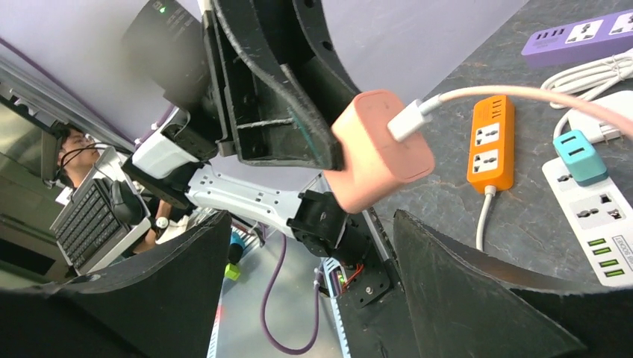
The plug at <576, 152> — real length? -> 57 mm
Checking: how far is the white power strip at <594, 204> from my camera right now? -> 318 mm
